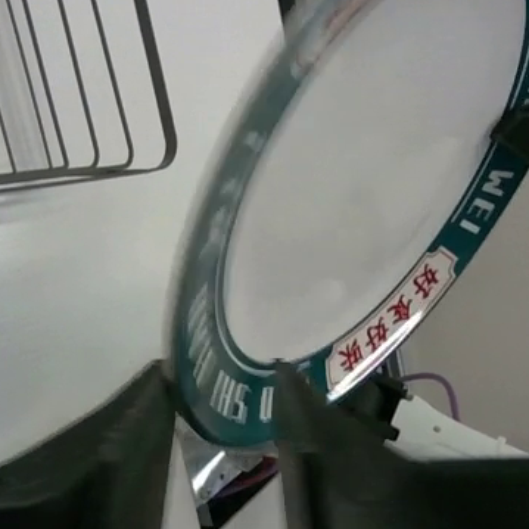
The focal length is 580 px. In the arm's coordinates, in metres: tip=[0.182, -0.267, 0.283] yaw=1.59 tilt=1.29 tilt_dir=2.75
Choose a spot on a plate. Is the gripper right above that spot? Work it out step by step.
Plate: pixel (358, 184)
Where the gripper would land: (205, 372)
Gap right in the image ≈ 0.049 m
Gap up in the image ≈ 0.064 m
Image right, in the arm's axes = (cos(yaw), sin(yaw)) = (cos(1.59), sin(1.59)) = (-0.019, 1.000)
Image up, in the arm's axes = (-sin(yaw), cos(yaw)) = (-1.000, -0.019)
Move = gap right × image right + gap up × image up = 0.049 × (-0.019, 1.000) + 0.064 × (-1.000, -0.019) = (-0.065, 0.048) m
New position = tip + move = (0.182, -0.267) + (-0.065, 0.048) = (0.117, -0.219) m
Distance to move = √((-0.065)² + 0.048²) = 0.081 m
Lined up (within 0.02 m)? 0.081 ≥ 0.02, so no
